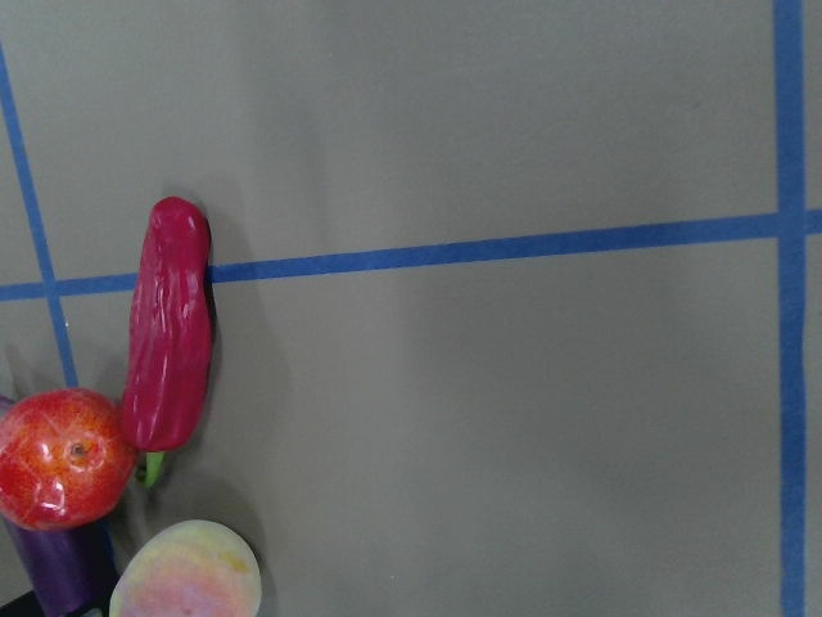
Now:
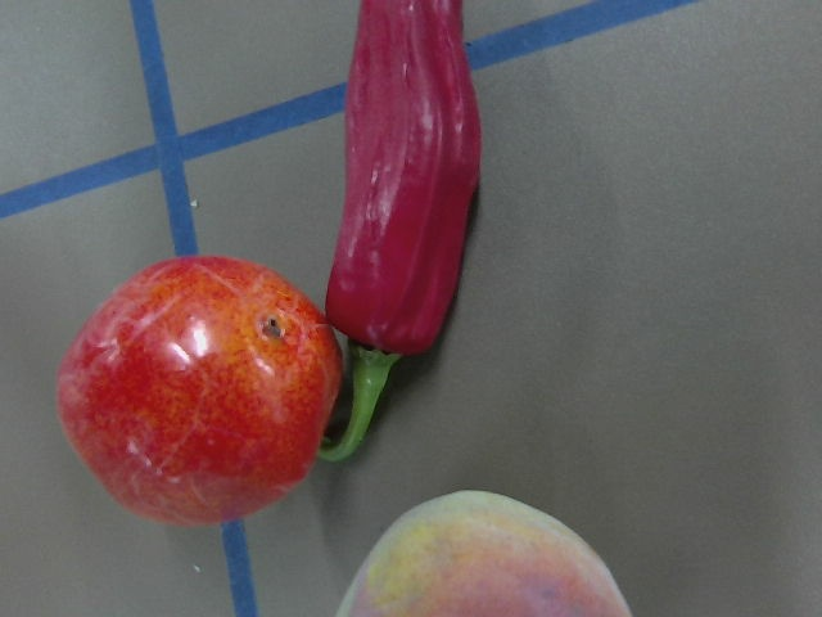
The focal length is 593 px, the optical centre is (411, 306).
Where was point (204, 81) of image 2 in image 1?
[68, 249]
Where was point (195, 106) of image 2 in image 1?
[64, 263]
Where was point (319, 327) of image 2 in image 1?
[111, 440]
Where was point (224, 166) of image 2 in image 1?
[82, 305]
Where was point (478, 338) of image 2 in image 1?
[220, 434]
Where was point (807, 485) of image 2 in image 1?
[372, 538]
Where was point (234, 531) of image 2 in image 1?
hidden
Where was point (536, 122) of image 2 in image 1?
[251, 322]
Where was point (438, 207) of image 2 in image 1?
[173, 387]
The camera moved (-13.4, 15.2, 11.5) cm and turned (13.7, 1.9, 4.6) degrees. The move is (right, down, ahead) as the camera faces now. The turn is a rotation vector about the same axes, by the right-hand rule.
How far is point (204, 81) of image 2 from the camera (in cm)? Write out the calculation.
Match in image 1: (68, 249)
Lens distortion: small
Without the rotation = (68, 249) rotated by (-13.7, -1.9, -4.6) degrees = (39, 421)
Parallax in y = 421 - 81 = 340 px
Pixels from centre = 421 - 306 = 115 px
Depth = (focal length * move down - pixels from centre * move ahead) / parallax = (593 * 15.2 - 115 * 11.5) / 340 = (9013.6 - 1322.5) / 340 = 7691.1 / 340 = 22.6 cm
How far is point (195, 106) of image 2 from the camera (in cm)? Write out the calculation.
Match in image 1: (64, 263)
Lens distortion: small
Without the rotation = (64, 263) rotated by (-13.7, -1.9, -4.6) degrees = (34, 436)
Parallax in y = 436 - 106 = 330 px
Pixels from centre = 436 - 306 = 130 px
Depth = (focal length * move down - pixels from centre * move ahead) / parallax = (593 * 15.2 - 130 * 11.5) / 330 = (9013.6 - 1495) / 330 = 7518.6 / 330 = 22.8 cm
